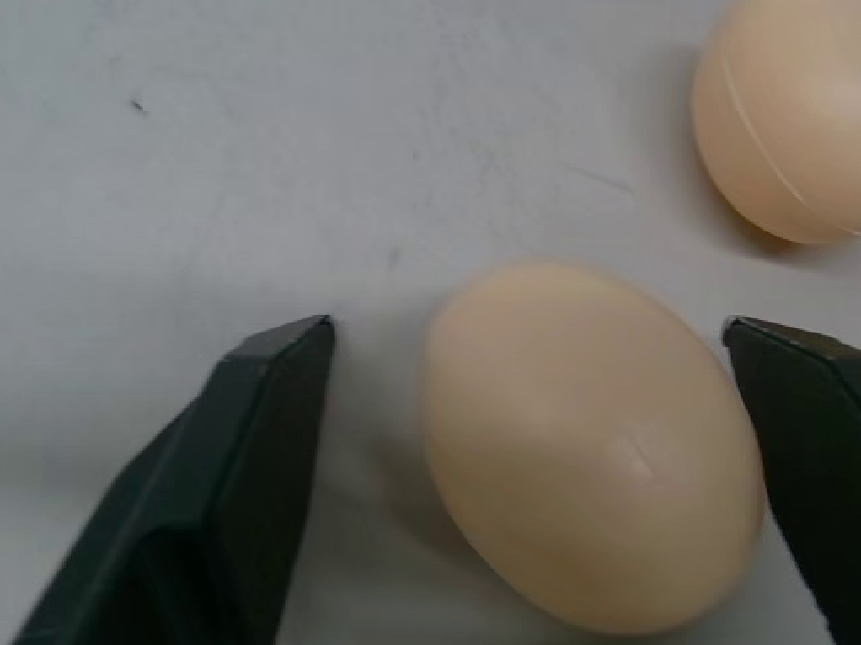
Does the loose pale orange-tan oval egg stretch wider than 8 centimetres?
no
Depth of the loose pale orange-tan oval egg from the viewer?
7.3 centimetres
